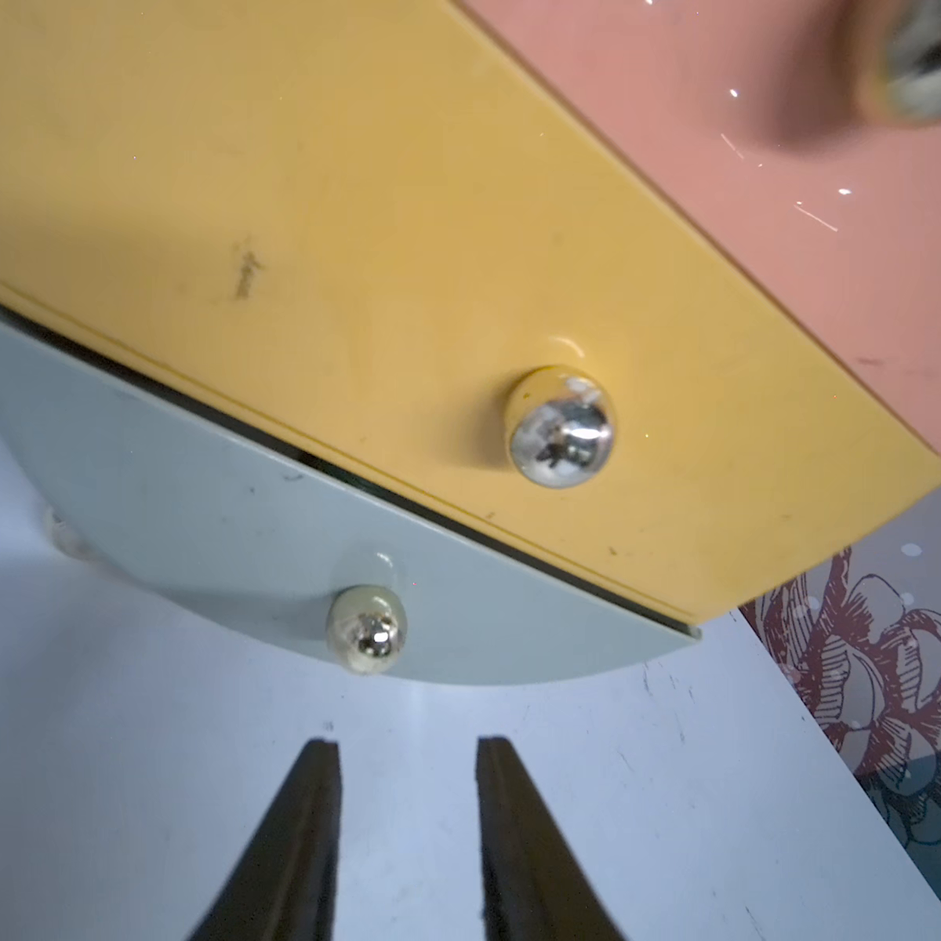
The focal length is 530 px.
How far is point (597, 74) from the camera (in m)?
0.061
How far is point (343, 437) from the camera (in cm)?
9.8
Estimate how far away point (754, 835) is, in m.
0.288
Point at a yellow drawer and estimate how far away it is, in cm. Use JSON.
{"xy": [294, 201], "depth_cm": 7.0}
